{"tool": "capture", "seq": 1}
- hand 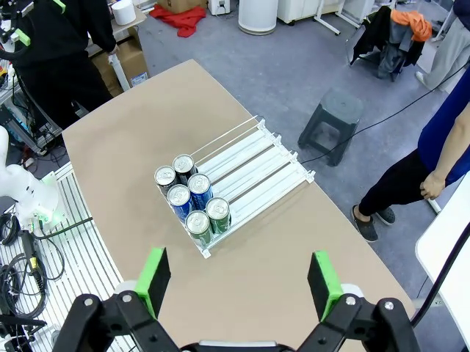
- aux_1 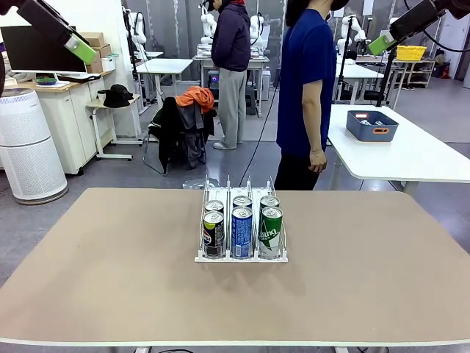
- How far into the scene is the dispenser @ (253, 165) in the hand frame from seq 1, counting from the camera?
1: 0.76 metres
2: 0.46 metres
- 1
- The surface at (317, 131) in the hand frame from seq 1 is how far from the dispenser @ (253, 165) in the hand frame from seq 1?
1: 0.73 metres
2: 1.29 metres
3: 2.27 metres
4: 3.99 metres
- 2
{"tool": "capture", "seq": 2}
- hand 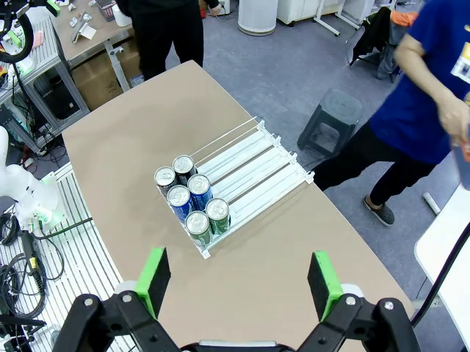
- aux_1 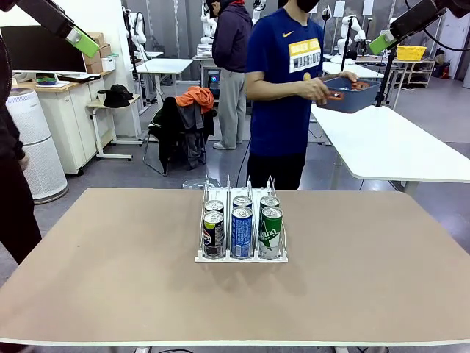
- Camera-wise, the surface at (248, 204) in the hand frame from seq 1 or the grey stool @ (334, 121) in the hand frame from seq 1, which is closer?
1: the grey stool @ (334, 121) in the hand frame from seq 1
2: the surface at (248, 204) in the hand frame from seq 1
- 2
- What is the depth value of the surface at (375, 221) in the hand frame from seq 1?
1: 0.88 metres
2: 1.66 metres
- 2
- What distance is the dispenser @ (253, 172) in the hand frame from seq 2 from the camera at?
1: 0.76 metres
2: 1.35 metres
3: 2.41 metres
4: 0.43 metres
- 1
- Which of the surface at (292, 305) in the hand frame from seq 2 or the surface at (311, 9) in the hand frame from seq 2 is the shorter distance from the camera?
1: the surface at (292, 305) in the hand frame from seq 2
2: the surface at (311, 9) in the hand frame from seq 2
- 1
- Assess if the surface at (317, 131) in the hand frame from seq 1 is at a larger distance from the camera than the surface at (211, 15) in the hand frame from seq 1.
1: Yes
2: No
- 2
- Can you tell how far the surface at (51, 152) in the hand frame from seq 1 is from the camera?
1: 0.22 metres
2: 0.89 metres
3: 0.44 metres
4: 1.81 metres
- 4
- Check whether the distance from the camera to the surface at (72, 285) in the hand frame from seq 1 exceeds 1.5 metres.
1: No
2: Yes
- 1
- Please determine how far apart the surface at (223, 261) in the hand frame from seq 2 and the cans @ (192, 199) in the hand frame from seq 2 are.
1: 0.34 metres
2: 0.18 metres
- 2
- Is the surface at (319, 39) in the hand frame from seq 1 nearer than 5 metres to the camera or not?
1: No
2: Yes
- 2
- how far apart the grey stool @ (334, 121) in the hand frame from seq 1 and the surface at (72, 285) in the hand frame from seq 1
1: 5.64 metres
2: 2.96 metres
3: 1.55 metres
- 3
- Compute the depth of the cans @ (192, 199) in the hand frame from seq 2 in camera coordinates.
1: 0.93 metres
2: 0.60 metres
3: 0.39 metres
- 2
